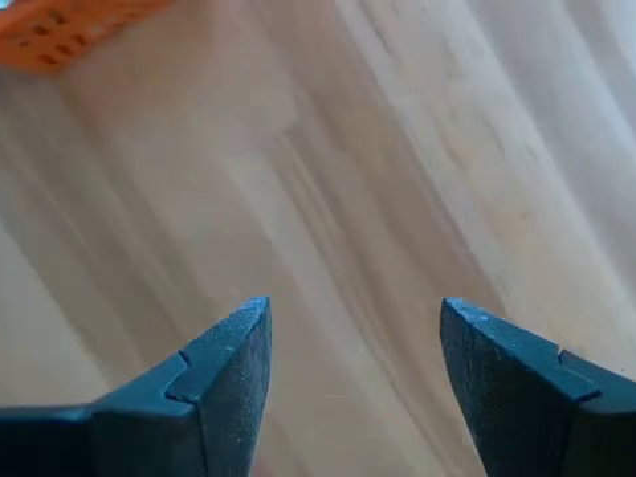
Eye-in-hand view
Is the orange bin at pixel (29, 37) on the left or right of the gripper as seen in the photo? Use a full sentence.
With respect to the fingers, the orange bin at pixel (29, 37) is located on the left.
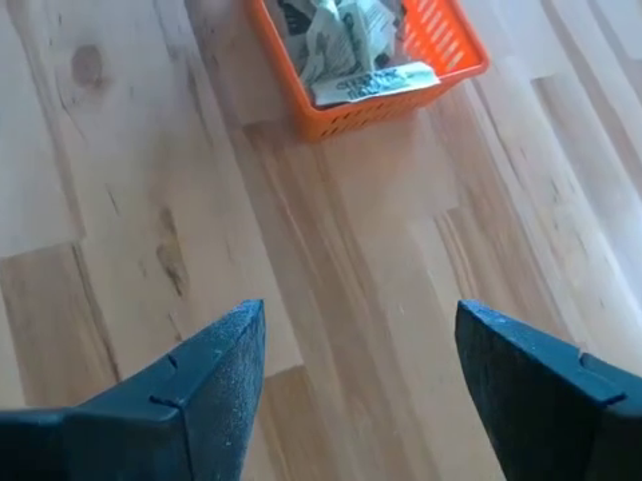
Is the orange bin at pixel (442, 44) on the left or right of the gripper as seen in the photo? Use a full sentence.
With respect to the fingers, the orange bin at pixel (442, 44) is located on the right.
